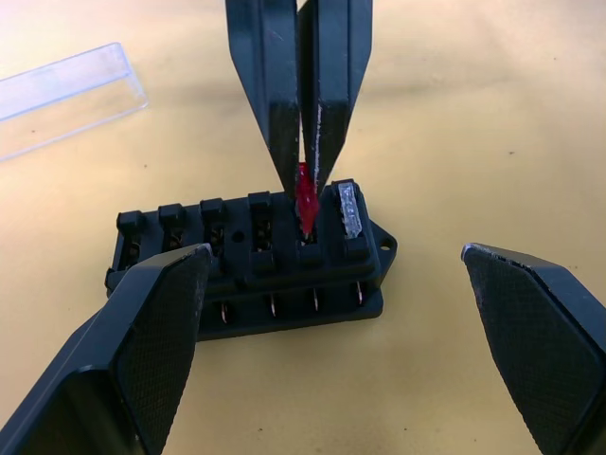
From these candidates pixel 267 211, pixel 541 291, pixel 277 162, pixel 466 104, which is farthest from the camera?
pixel 466 104

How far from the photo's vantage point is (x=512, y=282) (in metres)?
0.08

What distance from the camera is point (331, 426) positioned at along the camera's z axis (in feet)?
0.38

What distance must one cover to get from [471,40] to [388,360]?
0.638 ft

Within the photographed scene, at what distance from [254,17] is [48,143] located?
6.85 inches

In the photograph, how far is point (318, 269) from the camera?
0.397 ft

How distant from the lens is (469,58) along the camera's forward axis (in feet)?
0.69

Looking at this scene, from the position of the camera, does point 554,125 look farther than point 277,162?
Yes

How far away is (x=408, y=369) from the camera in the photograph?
0.403ft

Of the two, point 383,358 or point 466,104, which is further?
point 466,104

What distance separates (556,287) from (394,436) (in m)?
0.07

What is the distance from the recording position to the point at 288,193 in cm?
10.7

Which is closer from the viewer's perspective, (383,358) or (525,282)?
(525,282)

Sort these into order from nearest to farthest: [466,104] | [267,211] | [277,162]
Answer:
[277,162]
[267,211]
[466,104]

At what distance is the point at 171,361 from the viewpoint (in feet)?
0.24

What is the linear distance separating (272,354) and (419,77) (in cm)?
16.4

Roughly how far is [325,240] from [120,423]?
0.264ft

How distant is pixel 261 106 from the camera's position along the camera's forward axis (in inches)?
3.55

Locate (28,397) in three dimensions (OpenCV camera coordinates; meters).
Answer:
(-0.040, 0.025, 0.053)

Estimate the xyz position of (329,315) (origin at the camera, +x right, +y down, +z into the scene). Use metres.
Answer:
(0.009, 0.031, 0.130)

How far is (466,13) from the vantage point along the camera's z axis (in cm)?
23.3

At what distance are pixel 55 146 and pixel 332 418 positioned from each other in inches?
7.71

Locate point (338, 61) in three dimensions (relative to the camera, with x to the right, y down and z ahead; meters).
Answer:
(0.008, -0.039, 0.088)
